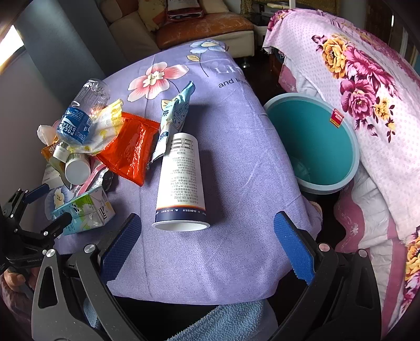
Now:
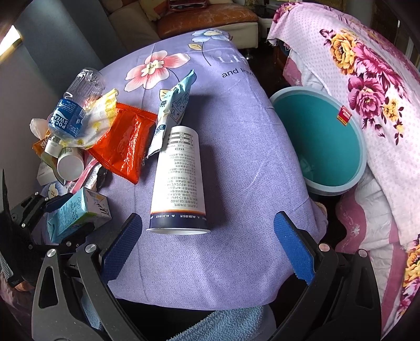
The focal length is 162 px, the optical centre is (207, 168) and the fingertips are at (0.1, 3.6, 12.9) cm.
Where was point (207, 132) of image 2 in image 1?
[206, 138]
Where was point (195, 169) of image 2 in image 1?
[195, 170]
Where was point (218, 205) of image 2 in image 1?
[216, 203]
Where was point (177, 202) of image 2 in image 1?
[179, 198]
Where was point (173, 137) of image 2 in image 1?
[175, 142]
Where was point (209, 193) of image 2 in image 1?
[208, 193]
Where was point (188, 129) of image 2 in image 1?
[189, 136]
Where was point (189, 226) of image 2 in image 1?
[191, 219]
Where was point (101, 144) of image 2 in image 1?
[109, 150]
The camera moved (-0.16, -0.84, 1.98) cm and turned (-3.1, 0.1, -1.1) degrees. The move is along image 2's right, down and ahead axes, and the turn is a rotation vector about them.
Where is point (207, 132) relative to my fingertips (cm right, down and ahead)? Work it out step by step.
Match in image 1: (206, 138)
Lens distortion: small
With the camera's turn undone = (206, 138) rotated by (3.1, -0.1, 1.1) degrees = (206, 129)
Parallax in y = 129 − 132 = -3 px, too small to triangulate
Estimated depth ≈ 20.9 cm
Right of the camera ≈ 0.0 cm
Down from the camera ≈ -4.8 cm
Offset = (right, down, depth) − fingertips = (0.0, -4.8, 20.9) − (0.1, 3.6, 12.9) = (-0.1, -8.4, 8.0) cm
Between the fingers? no
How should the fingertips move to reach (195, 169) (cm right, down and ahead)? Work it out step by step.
Match in image 1: (195, 170)
Lens distortion: small
With the camera's turn undone = (195, 170) rotated by (3.1, -0.1, 1.1) degrees = (195, 161)
Parallax in y = 161 − 169 = -8 px, too small to triangulate
Estimated depth ≈ 15.4 cm
Right of the camera = (x − centre x) × depth / focal length = (195 − 207) × 15.4 / 162 = -1.1 cm
Down from the camera = (y − centre y) × depth / focal length = (169 − 168) × 15.4 / 162 = 0.1 cm
Offset = (right, down, depth) − fingertips = (-1.1, 0.1, 15.4) − (0.1, 3.6, 12.9) = (-1.2, -3.5, 2.5) cm
Between the fingers? no
